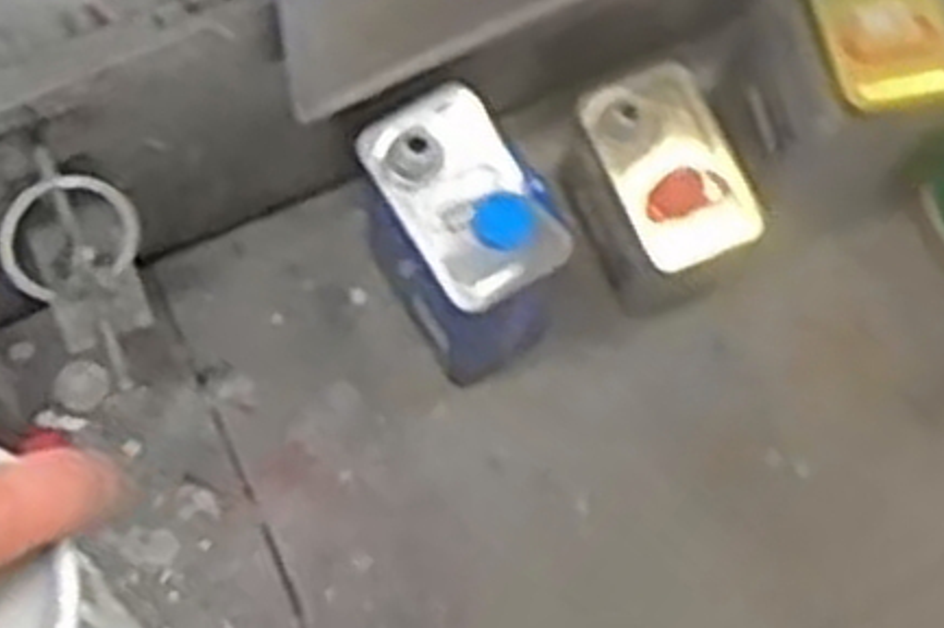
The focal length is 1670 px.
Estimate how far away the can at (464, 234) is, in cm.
139.2
